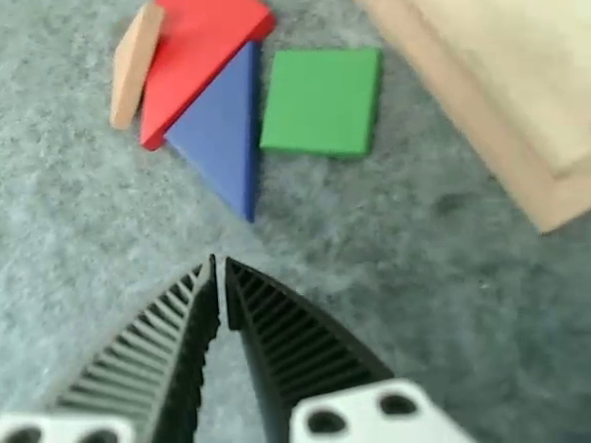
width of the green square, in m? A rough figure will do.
0.04
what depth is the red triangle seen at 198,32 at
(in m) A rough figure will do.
0.17
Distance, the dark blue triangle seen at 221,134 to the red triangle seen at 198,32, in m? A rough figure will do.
0.04
